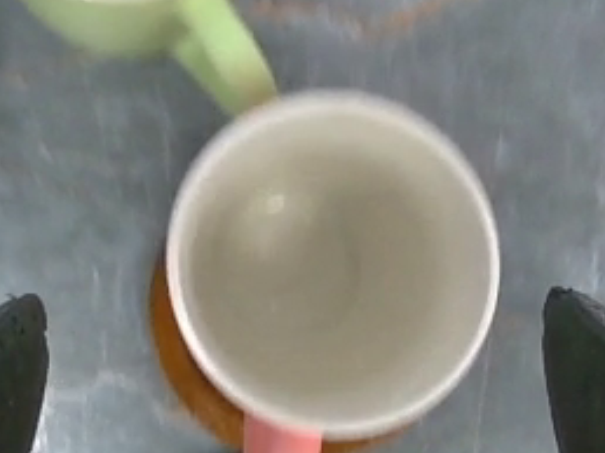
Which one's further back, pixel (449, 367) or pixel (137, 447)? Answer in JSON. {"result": "pixel (137, 447)"}
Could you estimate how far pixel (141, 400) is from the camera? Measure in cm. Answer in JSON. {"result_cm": 32.2}
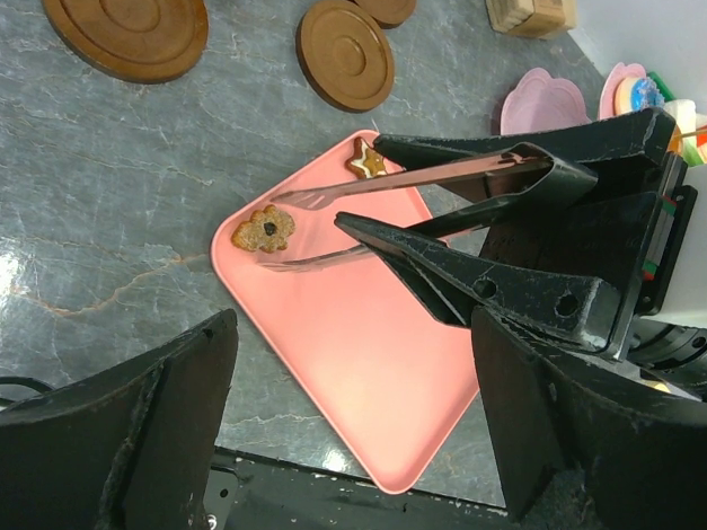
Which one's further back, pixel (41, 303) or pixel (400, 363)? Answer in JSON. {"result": "pixel (400, 363)"}
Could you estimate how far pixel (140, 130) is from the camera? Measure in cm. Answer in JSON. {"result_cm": 32.6}
